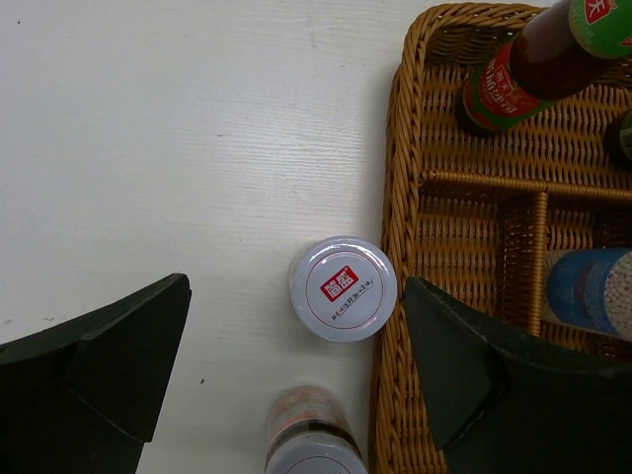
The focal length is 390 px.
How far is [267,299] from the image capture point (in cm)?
30.9

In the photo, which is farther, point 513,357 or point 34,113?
point 34,113

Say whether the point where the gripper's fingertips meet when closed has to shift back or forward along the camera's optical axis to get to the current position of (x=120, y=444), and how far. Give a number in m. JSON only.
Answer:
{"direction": "back", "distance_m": 0.051}

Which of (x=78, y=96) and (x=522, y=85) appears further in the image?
(x=78, y=96)

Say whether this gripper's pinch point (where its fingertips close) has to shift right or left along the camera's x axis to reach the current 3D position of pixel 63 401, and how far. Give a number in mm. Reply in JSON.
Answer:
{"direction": "left", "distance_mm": 43}

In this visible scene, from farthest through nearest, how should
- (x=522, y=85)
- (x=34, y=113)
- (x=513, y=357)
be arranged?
(x=34, y=113) > (x=522, y=85) > (x=513, y=357)

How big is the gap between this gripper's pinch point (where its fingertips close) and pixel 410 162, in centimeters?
15.1

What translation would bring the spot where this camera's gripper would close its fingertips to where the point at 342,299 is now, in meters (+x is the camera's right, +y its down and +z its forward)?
(0.024, 0.017, 0.070)

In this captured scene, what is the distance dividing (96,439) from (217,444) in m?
0.24

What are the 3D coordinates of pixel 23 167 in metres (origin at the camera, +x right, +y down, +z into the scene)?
(-0.224, -0.058, 0.301)

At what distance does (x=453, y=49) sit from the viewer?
11.75 inches

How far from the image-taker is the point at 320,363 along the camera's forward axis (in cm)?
31.0

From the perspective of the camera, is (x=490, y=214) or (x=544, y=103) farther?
(x=490, y=214)

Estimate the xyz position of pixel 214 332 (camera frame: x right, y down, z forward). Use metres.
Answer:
(-0.074, 0.072, 0.306)

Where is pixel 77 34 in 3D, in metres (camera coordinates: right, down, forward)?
(-0.186, -0.166, 0.308)

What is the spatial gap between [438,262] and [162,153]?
23.9cm

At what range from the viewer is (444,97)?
1.061 feet

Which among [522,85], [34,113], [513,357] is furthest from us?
[34,113]

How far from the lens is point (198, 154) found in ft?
1.02

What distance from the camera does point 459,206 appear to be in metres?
0.32

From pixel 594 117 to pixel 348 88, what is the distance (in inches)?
8.46

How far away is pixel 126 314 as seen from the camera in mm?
102

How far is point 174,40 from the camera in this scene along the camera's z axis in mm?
314

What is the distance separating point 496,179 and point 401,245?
0.08 meters

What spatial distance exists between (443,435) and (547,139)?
0.31m

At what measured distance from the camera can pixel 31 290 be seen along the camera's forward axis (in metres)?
0.30

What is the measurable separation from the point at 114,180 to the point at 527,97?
11.90 inches
